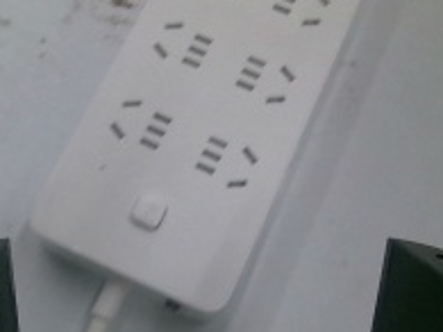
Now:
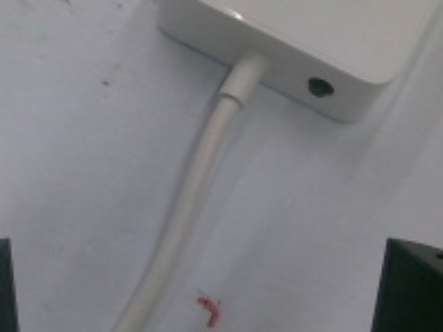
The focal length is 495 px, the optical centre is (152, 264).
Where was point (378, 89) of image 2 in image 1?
[214, 314]
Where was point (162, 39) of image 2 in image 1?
[46, 255]
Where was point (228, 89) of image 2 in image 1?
[98, 309]
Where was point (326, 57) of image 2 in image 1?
[170, 292]
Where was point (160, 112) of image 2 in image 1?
[47, 320]
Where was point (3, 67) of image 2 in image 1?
out of view
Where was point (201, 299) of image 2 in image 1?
out of view
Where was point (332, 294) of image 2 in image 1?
out of view
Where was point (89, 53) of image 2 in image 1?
out of view
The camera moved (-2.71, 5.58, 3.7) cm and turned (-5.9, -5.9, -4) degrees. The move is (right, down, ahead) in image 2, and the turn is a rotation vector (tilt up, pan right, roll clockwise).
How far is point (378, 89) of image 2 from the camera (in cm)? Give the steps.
Same point in image 1: (214, 314)
Lens distortion: small
With the camera's turn undone = (214, 314) rotated by (5.9, 5.9, 4) degrees = (264, 269)
Shift in y = 269 - 89 = 180 px
Pixels from centre = 269 - 264 = 5 px
Depth = (focal length * move down - pixels from centre * move ahead) / shift = (495 * 5.58 - 5 * 3.7) / 180 = (2762.1 - 18.5) / 180 = 2743.6 / 180 = 15.2 cm
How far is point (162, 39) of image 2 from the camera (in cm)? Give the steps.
Same point in image 1: (46, 255)
Lens distortion: small
With the camera's turn undone = (46, 255) rotated by (5.9, 5.9, 4) degrees = (100, 199)
Shift in y = 199 - 39 = 160 px
Pixels from centre = 199 - 264 = -65 px
Depth = (focal length * move down - pixels from centre * move ahead) / shift = (495 * 5.58 - (-65) * 3.7) / 160 = (2762.1 - (-240.5)) / 160 = 3002.6 / 160 = 18.8 cm
